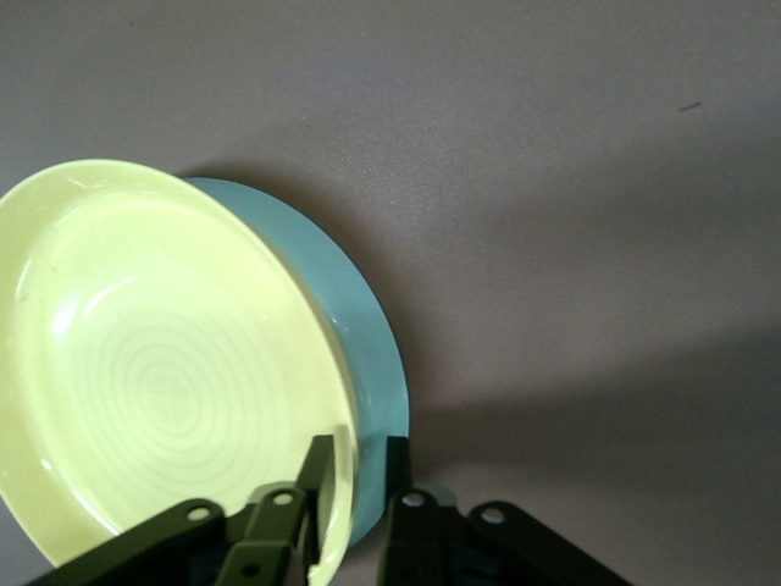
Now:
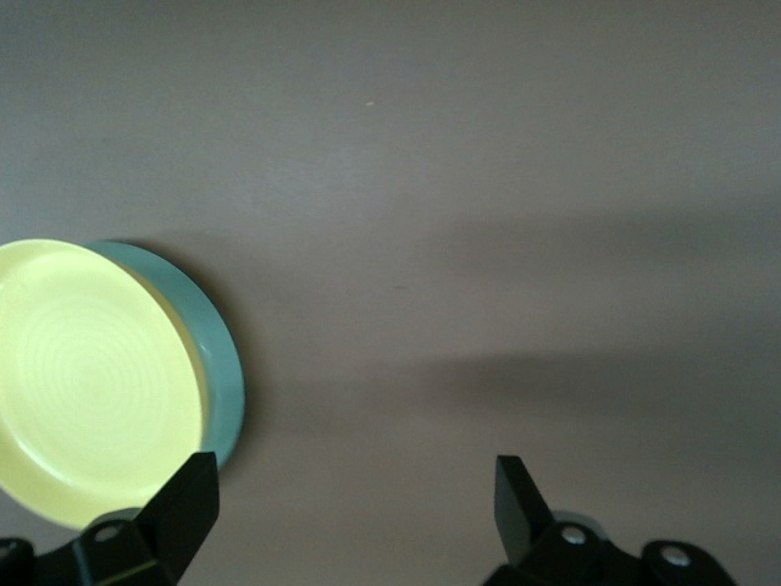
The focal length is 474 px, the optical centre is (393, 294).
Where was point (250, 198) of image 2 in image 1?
[373, 36]
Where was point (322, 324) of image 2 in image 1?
[536, 231]
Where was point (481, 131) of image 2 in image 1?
out of view
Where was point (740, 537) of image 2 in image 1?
out of view
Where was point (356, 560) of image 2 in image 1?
out of view
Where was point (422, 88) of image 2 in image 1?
out of view
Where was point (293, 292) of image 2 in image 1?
[472, 185]
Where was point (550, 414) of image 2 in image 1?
out of view
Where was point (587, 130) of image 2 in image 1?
out of view
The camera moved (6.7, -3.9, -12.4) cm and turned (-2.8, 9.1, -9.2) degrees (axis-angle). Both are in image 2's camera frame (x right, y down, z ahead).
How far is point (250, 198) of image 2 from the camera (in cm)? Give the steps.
Match in image 1: (373, 36)
Lens distortion: small
Without the rotation = (373, 36) rotated by (2.8, -9.1, 9.2) degrees = (341, -4)
Shift in y = -4 - 198 = -202 px
Pixels from centre = -4 - 294 = -298 px
Depth = (focal length × move down - pixels from centre × move ahead) / shift = (474 × (-3.9) - (-298) × (-12.4)) / (-202) = (-1848.6 - 3695.2) / (-202) = -5543.8 / (-202) = 27.4 cm
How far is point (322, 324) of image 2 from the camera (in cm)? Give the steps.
Match in image 1: (536, 231)
Lens distortion: small
Without the rotation = (536, 231) rotated by (2.8, -9.1, 9.2) degrees = (468, 227)
Shift in x = 468 - 322 = 146 px
Pixels from centre = 468 - 393 = 75 px
Depth = (focal length × move right - pixels from centre × move ahead) / shift = (474 × 6.7 - 75 × (-12.4)) / 146 = (3175.8 - (-930)) / 146 = 4105.8 / 146 = 28.1 cm
